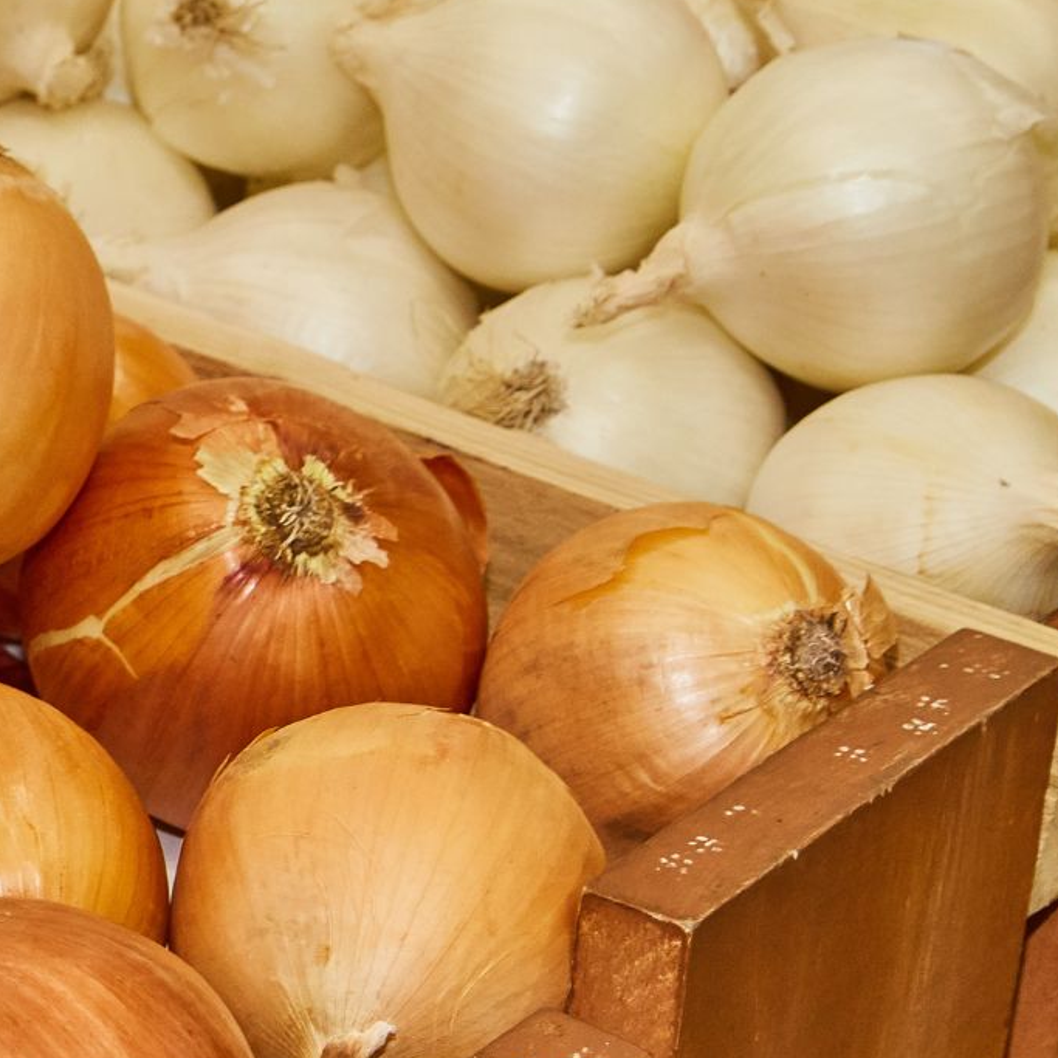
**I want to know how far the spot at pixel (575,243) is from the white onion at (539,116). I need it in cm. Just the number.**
3.7

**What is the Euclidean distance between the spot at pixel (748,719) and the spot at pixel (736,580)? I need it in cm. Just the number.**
3.2

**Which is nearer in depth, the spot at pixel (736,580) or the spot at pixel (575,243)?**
spot at pixel (736,580)

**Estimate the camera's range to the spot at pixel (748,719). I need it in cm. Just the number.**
79.9

